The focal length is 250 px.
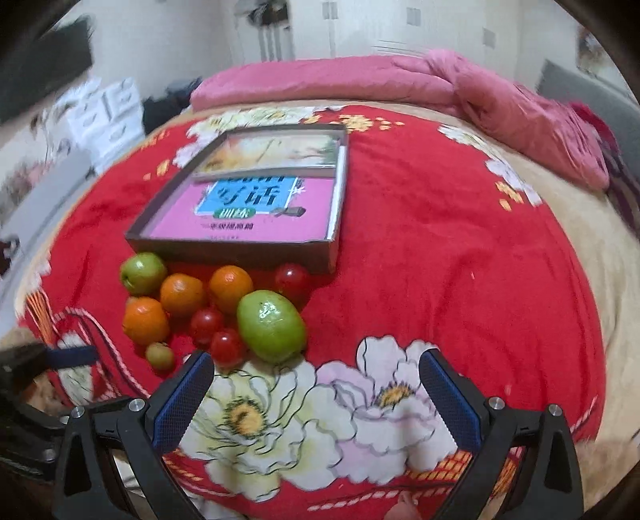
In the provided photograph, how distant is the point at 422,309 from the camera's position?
17.2 cm

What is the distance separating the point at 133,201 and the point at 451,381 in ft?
1.506

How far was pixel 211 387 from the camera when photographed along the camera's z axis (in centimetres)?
15.2

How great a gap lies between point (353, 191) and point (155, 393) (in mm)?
268

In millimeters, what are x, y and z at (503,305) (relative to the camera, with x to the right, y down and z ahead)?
(159, 22, 166)

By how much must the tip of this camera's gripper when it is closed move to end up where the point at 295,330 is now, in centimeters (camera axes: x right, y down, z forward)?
(-1.5, -0.4, 2.5)

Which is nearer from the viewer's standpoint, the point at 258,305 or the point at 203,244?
the point at 258,305

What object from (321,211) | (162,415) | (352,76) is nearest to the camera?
(162,415)

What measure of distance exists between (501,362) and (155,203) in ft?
1.272

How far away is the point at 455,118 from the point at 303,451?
81.5cm

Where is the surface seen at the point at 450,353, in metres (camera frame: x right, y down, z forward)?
(0.094, 0.052, 0.151)

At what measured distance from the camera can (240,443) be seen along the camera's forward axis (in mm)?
131

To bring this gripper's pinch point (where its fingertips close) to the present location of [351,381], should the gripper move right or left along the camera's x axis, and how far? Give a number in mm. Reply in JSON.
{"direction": "right", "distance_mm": 20}

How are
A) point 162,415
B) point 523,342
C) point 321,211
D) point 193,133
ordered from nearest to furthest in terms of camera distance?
point 162,415, point 523,342, point 321,211, point 193,133

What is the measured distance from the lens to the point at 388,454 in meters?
0.119

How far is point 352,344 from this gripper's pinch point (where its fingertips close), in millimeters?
40

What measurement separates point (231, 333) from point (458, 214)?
26.0cm

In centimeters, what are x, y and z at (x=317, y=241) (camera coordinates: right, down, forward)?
(0.0, -2.8, 17.7)

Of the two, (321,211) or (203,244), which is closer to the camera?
(203,244)

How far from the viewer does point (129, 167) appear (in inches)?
15.04

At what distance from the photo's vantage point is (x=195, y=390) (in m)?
0.086

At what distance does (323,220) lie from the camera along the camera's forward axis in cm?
24.0

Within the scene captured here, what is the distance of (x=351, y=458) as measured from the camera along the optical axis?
0.394ft

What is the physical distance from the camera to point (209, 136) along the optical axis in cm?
41.6

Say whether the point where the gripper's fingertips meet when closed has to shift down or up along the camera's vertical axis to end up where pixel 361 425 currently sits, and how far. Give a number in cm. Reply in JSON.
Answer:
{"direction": "down", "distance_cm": 5.2}

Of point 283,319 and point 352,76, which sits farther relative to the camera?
point 352,76

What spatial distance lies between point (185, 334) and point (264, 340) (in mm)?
82
